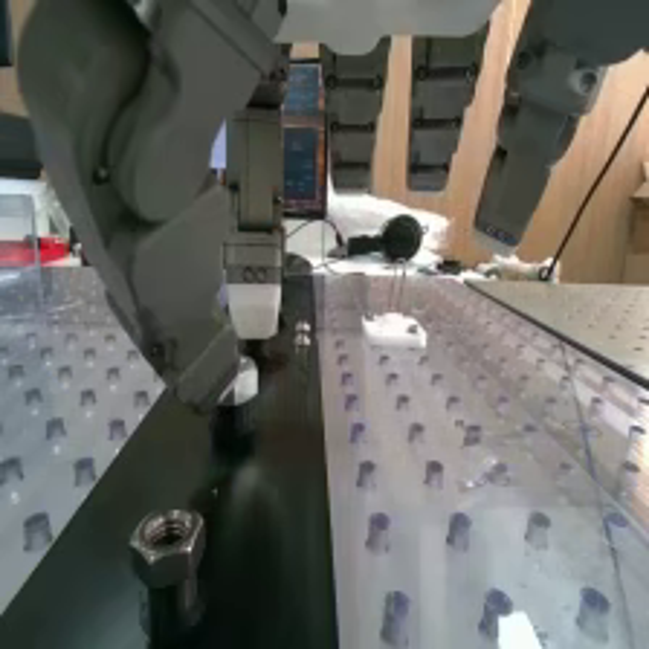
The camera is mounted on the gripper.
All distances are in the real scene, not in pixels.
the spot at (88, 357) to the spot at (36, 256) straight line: 0.296 m.
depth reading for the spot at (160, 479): 0.120 m.
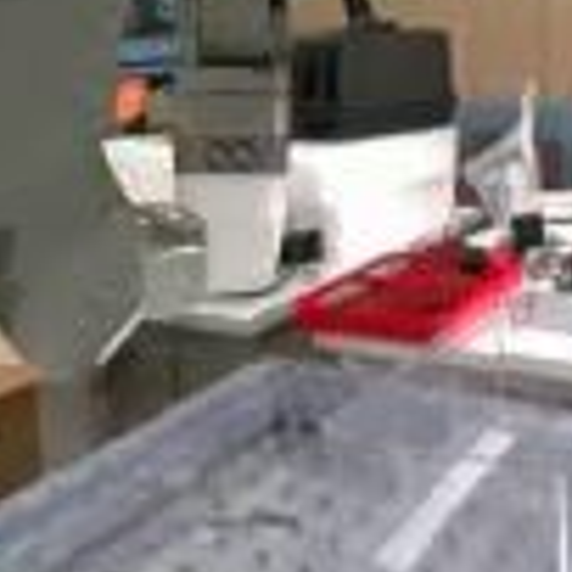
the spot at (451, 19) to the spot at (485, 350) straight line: 2.632 m.
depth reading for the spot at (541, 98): 2.710 m.
